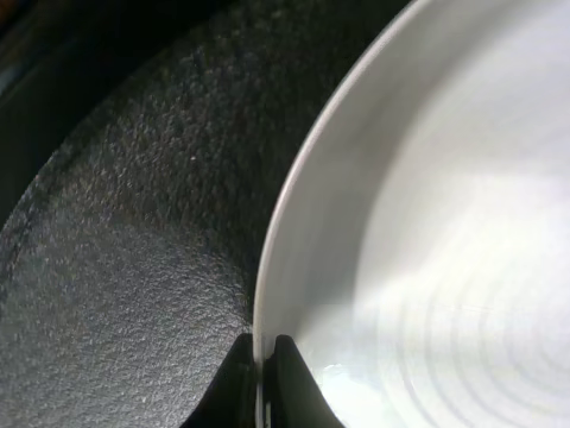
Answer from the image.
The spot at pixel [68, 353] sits 10.6 cm from the camera.
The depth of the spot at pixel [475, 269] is 10.2 cm.
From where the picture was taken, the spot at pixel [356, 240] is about 10.0 cm away.
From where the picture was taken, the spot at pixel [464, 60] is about 9.1 cm away.
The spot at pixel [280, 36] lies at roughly 8.5 cm from the camera.
